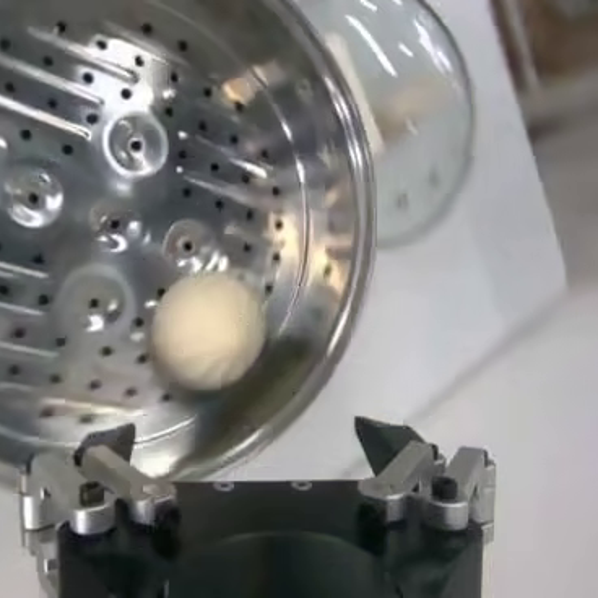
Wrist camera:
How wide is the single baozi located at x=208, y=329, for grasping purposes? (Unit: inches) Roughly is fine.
3 in.
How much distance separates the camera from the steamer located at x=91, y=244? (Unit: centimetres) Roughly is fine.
33 cm.
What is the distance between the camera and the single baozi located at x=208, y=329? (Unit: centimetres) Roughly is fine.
33 cm.
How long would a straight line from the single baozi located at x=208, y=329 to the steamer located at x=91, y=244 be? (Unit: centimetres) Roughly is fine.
9 cm.
